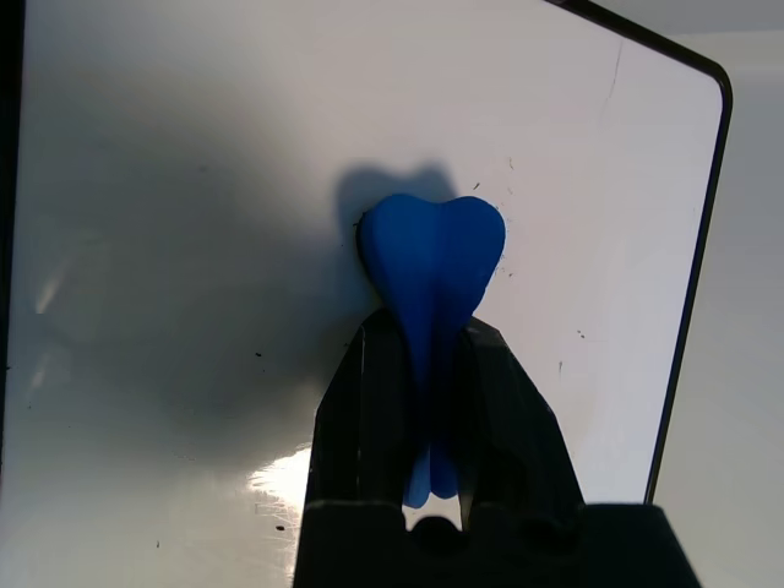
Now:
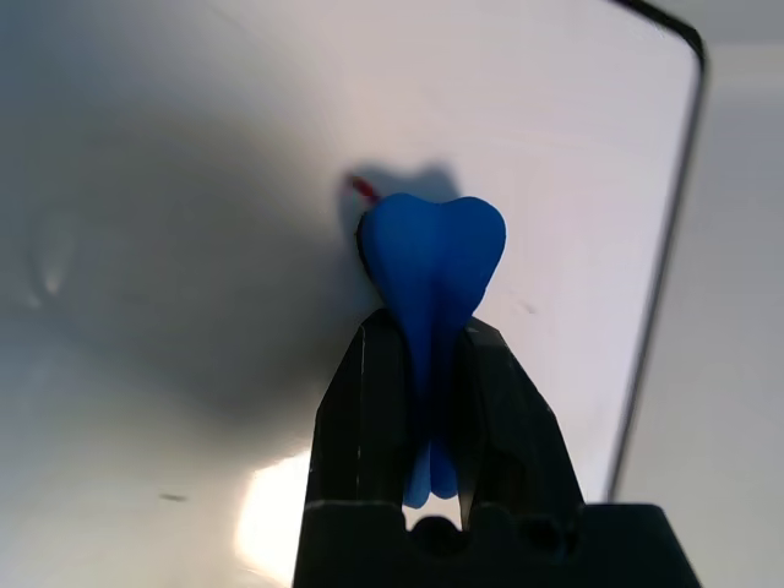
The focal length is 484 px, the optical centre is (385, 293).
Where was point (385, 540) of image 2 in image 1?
on the gripper
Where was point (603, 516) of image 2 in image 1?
on the gripper
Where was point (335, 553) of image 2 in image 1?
on the gripper
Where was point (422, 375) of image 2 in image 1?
moved
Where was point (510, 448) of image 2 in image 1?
on the gripper
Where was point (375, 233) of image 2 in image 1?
moved
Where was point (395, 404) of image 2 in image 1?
on the gripper
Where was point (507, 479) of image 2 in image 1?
on the gripper
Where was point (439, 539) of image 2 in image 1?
on the gripper
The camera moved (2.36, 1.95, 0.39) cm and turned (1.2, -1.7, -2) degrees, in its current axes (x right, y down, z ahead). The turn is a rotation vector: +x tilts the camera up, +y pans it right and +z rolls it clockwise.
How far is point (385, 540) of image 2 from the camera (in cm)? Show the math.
Same point in image 1: it moves with the camera, so can't triangulate
Depth ≈ 5.9 cm
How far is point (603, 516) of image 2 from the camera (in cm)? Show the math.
Same point in image 1: it moves with the camera, so can't triangulate
Depth ≈ 6.4 cm
